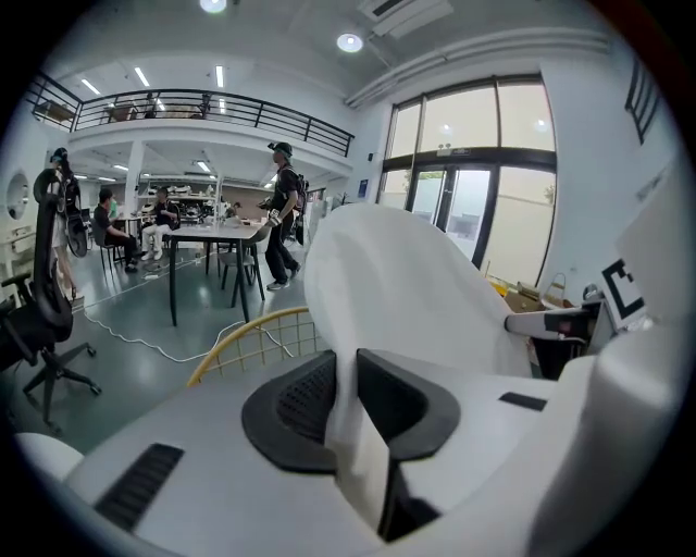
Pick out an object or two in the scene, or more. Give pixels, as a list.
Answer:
- cushion (402, 293)

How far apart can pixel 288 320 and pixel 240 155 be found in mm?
4122

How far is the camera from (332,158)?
11.608 ft

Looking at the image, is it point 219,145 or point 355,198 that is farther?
point 355,198

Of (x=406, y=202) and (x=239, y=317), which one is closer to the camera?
(x=239, y=317)

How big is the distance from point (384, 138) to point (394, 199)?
1564mm

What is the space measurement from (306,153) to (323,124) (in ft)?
3.494

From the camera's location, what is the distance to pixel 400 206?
10.429ft

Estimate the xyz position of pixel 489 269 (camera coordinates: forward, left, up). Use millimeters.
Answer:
(1950, -2131, 68)

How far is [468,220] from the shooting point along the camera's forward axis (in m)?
2.154

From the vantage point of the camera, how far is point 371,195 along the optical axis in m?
3.506

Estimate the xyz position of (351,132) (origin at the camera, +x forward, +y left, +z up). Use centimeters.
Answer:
(374.0, -19.4, 396.8)

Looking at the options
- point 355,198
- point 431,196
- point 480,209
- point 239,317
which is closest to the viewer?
point 239,317

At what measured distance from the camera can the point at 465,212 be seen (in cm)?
216.9

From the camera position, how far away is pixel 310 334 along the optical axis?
1276 mm

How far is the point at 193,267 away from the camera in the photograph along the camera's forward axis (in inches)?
75.35

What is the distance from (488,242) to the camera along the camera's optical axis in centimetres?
193.5

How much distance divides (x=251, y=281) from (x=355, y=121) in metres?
4.962
